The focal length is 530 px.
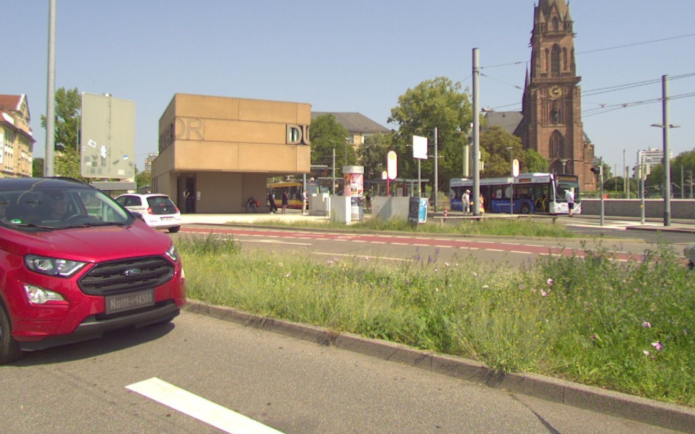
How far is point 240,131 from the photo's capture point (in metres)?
34.2

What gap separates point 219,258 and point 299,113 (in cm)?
2813

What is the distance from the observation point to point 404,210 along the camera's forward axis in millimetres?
20456

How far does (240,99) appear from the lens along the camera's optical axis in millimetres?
33975

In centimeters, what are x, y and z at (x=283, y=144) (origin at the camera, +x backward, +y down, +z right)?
(-3541, -478, -439)

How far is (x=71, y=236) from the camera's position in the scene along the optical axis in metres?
4.80

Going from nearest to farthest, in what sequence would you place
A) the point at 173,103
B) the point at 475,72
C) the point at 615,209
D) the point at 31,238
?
the point at 31,238 → the point at 475,72 → the point at 173,103 → the point at 615,209

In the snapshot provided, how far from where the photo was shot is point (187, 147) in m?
32.8

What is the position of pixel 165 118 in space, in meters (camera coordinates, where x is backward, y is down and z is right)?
(-38.09, -7.07, -13.51)

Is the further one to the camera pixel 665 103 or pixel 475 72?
pixel 665 103

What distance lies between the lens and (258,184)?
38.9m

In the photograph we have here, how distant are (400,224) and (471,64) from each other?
6.93m

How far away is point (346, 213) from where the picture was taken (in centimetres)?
2207

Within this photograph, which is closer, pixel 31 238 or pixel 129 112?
pixel 31 238

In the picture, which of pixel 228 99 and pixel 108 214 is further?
pixel 228 99

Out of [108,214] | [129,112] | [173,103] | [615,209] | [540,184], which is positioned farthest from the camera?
[615,209]

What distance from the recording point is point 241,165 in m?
34.3

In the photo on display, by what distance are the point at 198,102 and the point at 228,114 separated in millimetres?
2034

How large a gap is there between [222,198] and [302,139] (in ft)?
23.6

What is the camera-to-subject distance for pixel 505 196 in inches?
1584

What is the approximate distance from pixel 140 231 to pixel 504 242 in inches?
504

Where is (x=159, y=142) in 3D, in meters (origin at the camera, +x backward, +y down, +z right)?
(-42.54, -5.94, -15.51)

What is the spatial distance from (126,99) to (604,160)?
24.6m
